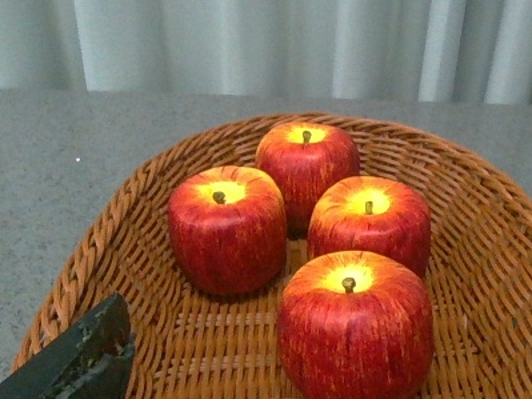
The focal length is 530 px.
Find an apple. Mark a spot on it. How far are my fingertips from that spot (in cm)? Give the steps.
Where the fingertips would meet: pixel (341, 301), depth: about 10.2 cm
Apple: pixel (226, 211), depth: about 28.0 cm
Ahead = object depth - fingertip depth = 28.0 - 10.2 = 17.8 cm
Right of the fingertips: about -4.5 cm
Down from the fingertips: about -1.0 cm
Total distance = sqrt(ahead^2 + right^2 + down^2) = sqrt(17.8^2 + (-4.5)^2 + (-1.0)^2) = 18.4 cm
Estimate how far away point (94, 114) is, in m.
0.588
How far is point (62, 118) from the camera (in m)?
0.575
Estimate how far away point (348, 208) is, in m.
0.283
